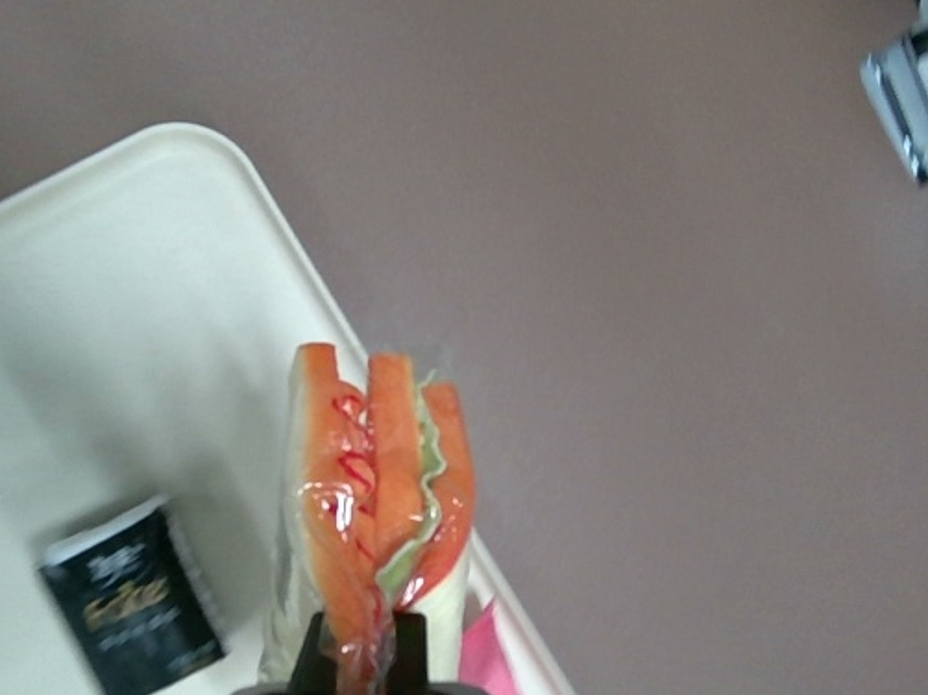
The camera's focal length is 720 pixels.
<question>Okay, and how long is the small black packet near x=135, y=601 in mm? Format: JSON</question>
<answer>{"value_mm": 72}</answer>
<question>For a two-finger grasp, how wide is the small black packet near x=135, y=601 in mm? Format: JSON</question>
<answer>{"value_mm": 49}</answer>
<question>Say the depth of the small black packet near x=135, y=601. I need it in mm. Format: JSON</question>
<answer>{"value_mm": 292}</answer>
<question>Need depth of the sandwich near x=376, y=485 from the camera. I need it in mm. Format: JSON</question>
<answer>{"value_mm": 161}</answer>
